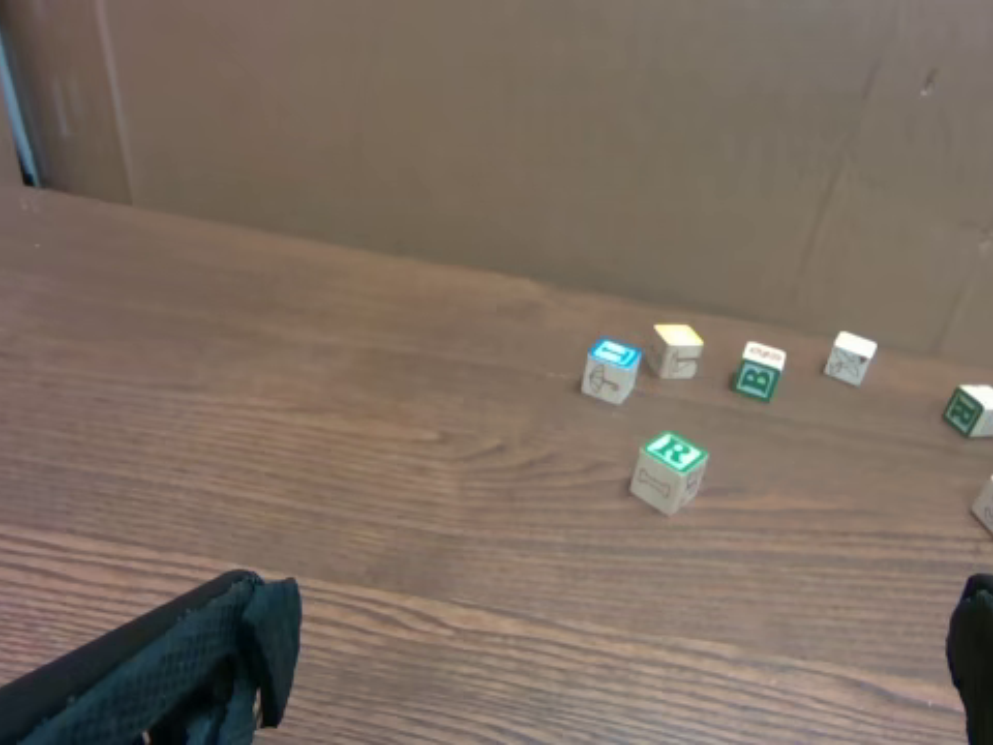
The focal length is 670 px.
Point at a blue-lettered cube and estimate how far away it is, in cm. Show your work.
Location: (611, 359)
Edges: (603, 400), (618, 342)
Apparent size = sqrt((618 - 603)^2 + (400 - 342)^2) = 60 px
Actual size ≈ 4.1 cm
Distance from the camera = focal length * actual size / apparent size = 670 * 4.1 / 60 = 45.8 cm
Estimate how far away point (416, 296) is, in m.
0.547
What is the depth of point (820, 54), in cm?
51.2
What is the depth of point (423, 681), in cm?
26.3
